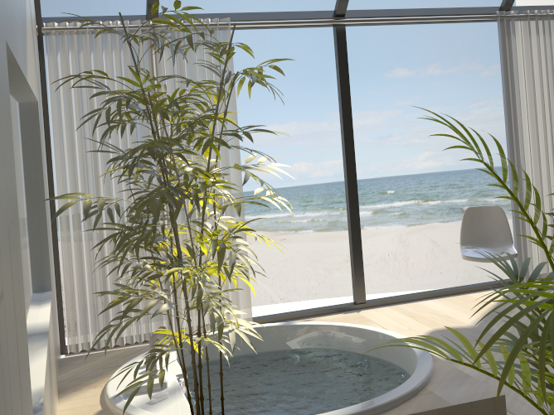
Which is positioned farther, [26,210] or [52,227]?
[52,227]

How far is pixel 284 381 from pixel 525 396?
2.50m

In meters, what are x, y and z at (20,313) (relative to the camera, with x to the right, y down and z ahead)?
(-0.51, 0.21, 1.51)

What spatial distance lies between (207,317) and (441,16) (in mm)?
2769

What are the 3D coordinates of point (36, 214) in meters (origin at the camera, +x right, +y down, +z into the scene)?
(-1.21, 0.03, 3.74)

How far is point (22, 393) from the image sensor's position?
56.7 inches

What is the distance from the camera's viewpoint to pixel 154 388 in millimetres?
3612

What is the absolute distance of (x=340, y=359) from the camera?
4211 mm

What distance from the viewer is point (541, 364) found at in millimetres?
1094

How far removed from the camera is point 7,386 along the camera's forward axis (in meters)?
1.15

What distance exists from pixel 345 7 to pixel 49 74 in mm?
2076

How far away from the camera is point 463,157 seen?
15.8m

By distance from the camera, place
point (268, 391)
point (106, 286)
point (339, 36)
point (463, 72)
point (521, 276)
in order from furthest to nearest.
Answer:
point (463, 72) > point (339, 36) > point (106, 286) > point (268, 391) > point (521, 276)

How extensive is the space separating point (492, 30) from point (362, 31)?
9.18ft

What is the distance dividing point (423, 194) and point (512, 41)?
10608 millimetres

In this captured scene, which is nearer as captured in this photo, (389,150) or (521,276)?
(521,276)

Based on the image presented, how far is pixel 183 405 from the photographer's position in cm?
339

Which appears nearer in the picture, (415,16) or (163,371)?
(163,371)

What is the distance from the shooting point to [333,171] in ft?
51.9

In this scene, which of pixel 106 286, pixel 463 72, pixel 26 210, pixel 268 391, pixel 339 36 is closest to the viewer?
pixel 26 210

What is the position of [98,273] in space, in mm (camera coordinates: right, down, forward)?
(-1134, 415, 4755)

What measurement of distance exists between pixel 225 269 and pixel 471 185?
14276 millimetres

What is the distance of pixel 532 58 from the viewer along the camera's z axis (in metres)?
5.47
